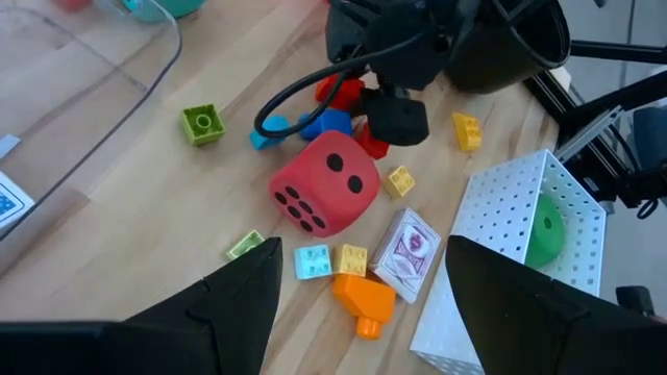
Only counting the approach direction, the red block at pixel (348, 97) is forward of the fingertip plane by 33 cm.
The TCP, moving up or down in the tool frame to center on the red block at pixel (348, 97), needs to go 2 cm up.
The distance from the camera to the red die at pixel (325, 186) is 30 cm.
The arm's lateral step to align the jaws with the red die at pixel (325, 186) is 2 cm to the left.
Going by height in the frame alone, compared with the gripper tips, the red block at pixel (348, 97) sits higher.
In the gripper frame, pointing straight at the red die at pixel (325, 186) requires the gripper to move down.
